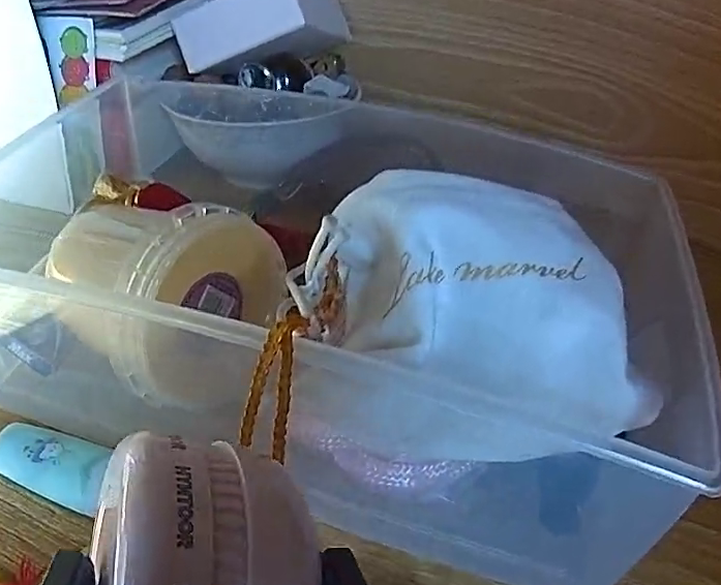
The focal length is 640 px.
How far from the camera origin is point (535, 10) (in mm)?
322

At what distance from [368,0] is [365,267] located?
23.0 centimetres

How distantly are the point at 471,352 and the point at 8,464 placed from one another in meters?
0.15

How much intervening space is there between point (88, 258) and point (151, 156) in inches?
5.33

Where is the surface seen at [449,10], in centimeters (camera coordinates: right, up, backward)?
(5.7, 16.0, -33.7)

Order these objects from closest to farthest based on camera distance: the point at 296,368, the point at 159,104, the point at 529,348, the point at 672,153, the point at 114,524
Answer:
1. the point at 114,524
2. the point at 296,368
3. the point at 529,348
4. the point at 159,104
5. the point at 672,153

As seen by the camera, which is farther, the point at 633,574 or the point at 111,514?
the point at 633,574

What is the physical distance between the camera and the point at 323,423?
0.506 feet

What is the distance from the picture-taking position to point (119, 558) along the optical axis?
85mm

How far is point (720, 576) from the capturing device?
18.3cm

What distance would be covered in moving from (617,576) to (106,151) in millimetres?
272

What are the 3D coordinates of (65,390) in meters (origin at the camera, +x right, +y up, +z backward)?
(-0.092, -0.029, -0.183)

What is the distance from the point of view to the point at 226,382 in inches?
6.14

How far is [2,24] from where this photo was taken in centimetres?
26.1

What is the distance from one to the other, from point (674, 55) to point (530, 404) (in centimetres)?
25.5

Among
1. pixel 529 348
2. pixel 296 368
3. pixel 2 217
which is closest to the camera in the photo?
pixel 296 368

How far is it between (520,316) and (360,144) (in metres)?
0.14

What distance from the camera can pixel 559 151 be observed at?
0.820ft

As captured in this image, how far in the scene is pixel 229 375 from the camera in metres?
0.15

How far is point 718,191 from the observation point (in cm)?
33.9

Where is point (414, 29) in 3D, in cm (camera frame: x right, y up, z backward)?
(3.8, 15.2, -34.9)

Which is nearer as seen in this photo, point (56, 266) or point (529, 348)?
point (529, 348)
